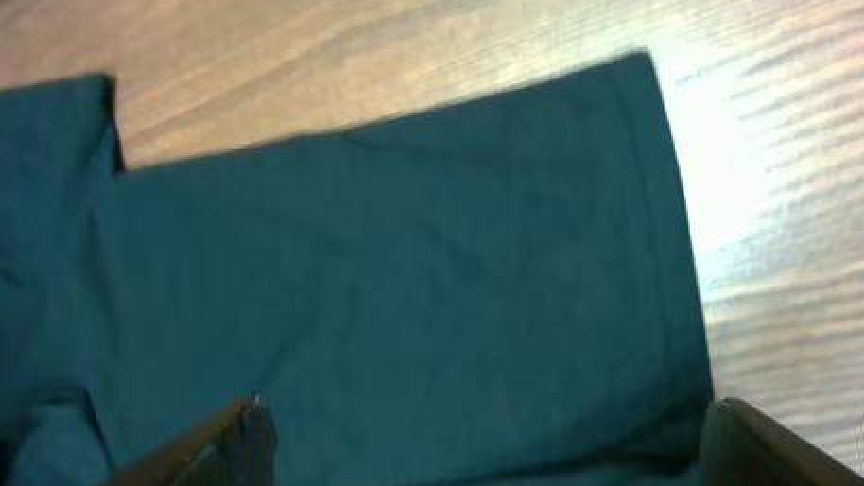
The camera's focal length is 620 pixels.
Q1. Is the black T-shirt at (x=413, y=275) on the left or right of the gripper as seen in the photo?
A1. Left

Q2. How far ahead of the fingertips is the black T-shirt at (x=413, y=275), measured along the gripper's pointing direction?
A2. 24.7 cm

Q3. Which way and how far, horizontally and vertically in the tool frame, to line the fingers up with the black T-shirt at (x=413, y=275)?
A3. Left 4.6 cm; down 12.1 cm

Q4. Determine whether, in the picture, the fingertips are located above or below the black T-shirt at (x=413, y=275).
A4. Below

